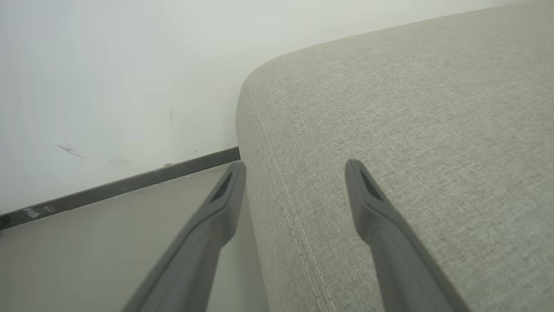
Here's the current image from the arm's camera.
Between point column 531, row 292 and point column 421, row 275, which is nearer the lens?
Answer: point column 421, row 275
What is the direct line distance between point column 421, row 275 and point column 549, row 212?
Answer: 0.120 m
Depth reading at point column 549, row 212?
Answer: 0.122 m
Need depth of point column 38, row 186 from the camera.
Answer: 0.669 m
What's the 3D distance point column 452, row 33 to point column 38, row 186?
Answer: 0.960 m
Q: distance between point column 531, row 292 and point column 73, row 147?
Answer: 0.825 m
